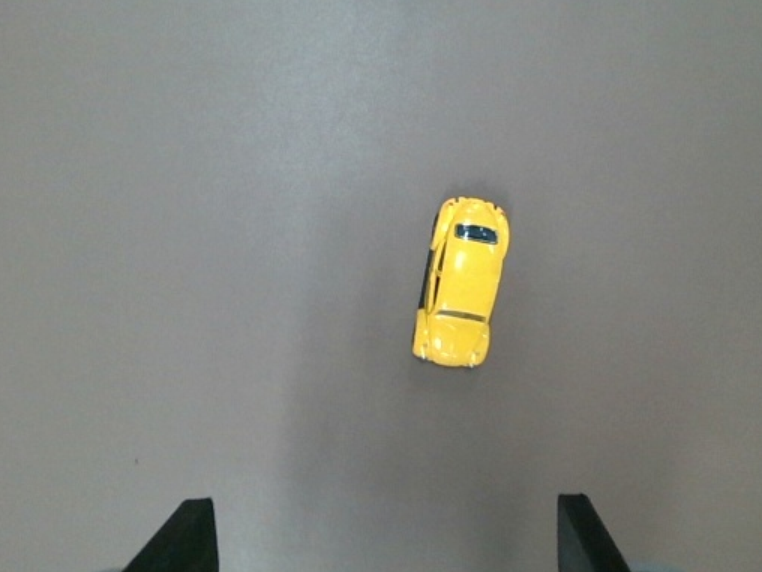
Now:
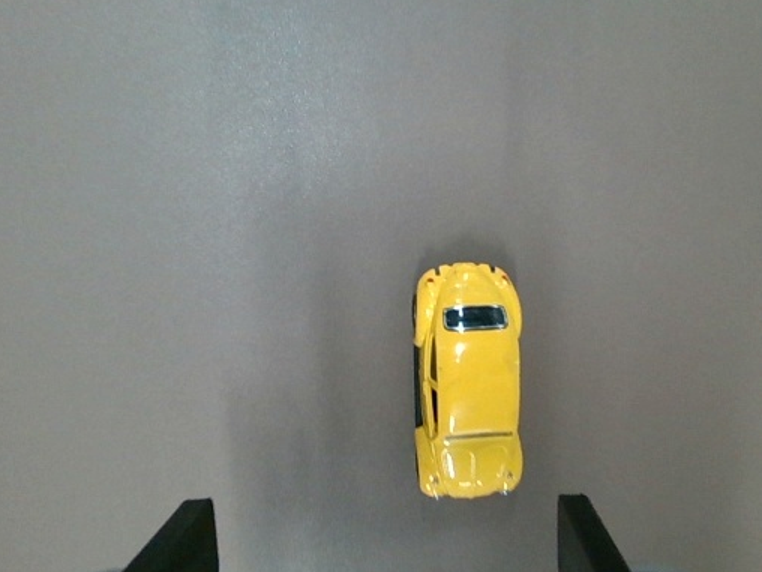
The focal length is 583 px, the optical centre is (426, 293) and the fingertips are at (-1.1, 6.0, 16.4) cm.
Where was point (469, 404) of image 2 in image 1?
[459, 290]
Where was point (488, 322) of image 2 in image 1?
[484, 237]
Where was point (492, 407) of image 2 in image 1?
[474, 296]
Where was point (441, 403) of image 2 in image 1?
[441, 286]
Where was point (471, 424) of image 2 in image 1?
[458, 305]
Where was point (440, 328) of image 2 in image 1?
[451, 235]
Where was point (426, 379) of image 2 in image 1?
[434, 270]
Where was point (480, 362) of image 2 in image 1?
[473, 263]
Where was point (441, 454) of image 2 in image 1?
[433, 326]
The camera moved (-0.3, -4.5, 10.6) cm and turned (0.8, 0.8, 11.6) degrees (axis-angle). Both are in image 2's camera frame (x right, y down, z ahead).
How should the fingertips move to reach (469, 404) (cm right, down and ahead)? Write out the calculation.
Match in image 1: (459, 290)
Lens distortion: small
Corrected for the turn = (459, 290) rotated by (-0.8, -0.8, -11.6) degrees = (450, 292)
Disparity in y = 292 − 404 = -112 px
Pixels from centre = 292 − 293 = -1 px
Depth = (focal length × move down − pixels from centre × move ahead) / disparity = (583 × (-4.5) − (-1) × 10.6) / (-112) = (-2623.5 − (-10.6)) / (-112) = -2612.9 / (-112) = 23.3 cm
Right of the camera = (x − centre x) × depth / focal length = (469 − 426) × 23.3 / 583 = 1.7 cm
Down from the camera = (y − centre y) × depth / focal length = (404 − 293) × 23.3 / 583 = 4.4 cm
Offset = (right, down, depth) − fingertips = (1.7, 4.4, 23.3) − (-1.1, 6.0, 16.4) = (2.8, -1.6, 6.9) cm
Between the fingers? no
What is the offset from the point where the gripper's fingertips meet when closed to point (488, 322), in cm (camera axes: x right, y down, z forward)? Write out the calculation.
Match in image 1: (484, 237)
Lens distortion: small
Corrected for the turn = (484, 237) rotated by (-0.8, -0.8, -11.6) degrees = (464, 236)
Disparity in y = 236 − 322 = -86 px
Pixels from centre = 236 − 293 = -57 px
Depth = (focal length × move down − pixels from centre × move ahead) / disparity = (583 × (-4.5) − (-57) × 10.6) / (-86) = (-2623.5 − (-604.2)) / (-86) = -2019.3 / (-86) = 23.5 cm
Right of the camera = (x − centre x) × depth / focal length = (488 − 426) × 23.5 / 583 = 2.5 cm
Down from the camera = (y − centre y) × depth / focal length = (322 − 293) × 23.5 / 583 = 1.2 cm
Offset = (right, down, depth) − fingertips = (2.5, 1.2, 23.5) − (-1.1, 6.0, 16.4) = (3.6, -4.8, 7.1) cm
Between the fingers? no
